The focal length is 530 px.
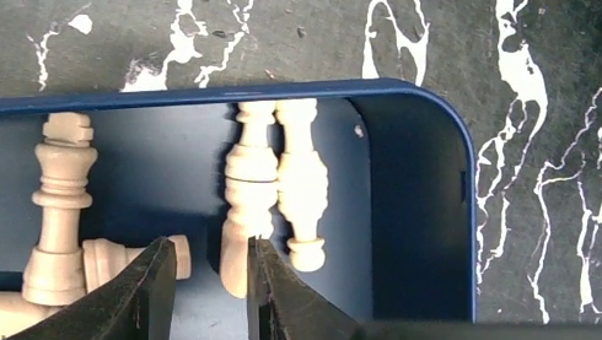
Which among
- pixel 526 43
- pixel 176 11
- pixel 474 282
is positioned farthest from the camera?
pixel 526 43

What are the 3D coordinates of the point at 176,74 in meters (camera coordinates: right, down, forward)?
(-0.039, -0.030, 0.165)

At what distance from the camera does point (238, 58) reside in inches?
6.75

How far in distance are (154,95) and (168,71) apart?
0.06 metres

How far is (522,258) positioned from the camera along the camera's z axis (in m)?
0.22

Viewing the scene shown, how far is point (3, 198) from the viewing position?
0.485ft

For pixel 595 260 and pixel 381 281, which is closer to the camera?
pixel 381 281

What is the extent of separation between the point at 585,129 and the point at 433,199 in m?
0.10

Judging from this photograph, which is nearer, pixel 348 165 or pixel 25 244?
pixel 25 244

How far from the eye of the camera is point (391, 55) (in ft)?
0.62

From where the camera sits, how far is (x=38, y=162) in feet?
0.49

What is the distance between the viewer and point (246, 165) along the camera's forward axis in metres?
0.16

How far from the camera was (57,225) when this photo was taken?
0.14 m

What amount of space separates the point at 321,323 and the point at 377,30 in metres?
0.13

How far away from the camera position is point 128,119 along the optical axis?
0.519ft

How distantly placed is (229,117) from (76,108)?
67mm

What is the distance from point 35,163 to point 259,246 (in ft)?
0.24

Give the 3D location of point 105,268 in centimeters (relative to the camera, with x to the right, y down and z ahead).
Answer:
(-5.7, 2.9, 14.8)

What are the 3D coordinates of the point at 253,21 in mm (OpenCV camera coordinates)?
(-16, -48, 172)

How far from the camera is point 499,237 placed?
0.21 m

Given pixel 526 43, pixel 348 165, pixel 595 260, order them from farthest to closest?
pixel 595 260, pixel 526 43, pixel 348 165

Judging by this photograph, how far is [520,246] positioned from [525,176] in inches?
1.09

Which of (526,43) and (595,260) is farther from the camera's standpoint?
(595,260)
